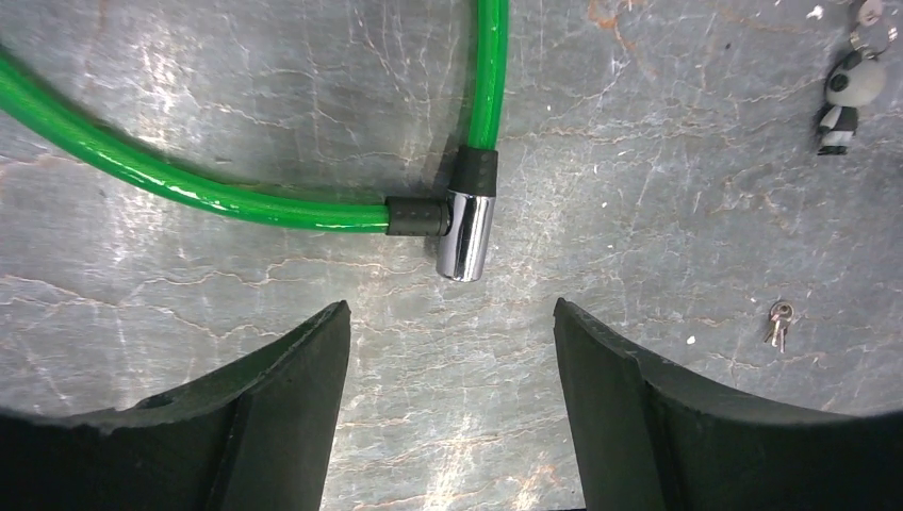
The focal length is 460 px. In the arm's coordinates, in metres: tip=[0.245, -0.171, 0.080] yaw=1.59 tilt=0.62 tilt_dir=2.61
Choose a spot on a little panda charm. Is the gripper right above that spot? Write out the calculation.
Little panda charm: at (857, 79)
Going straight down, the gripper lands at: (399, 245)
Error right in the picture ≈ 0.258 m
Error up in the picture ≈ 0.072 m
Picture right, in the arm's axes = (cos(yaw), sin(yaw)) = (cos(1.59), sin(1.59)) = (-0.019, 1.000)
Picture up, in the arm's axes = (-sin(yaw), cos(yaw)) = (-1.000, -0.019)
Move = error right × picture right + error up × picture up = 0.258 × (-0.019, 1.000) + 0.072 × (-1.000, -0.019) = (-0.077, 0.257) m
Goal = tip + move = (0.245, -0.171) + (-0.077, 0.257) = (0.168, 0.086) m
Length of the move = √((-0.077)² + 0.257²) = 0.268 m
Lined up (within 0.02 m)? 0.268 ≥ 0.02, so no
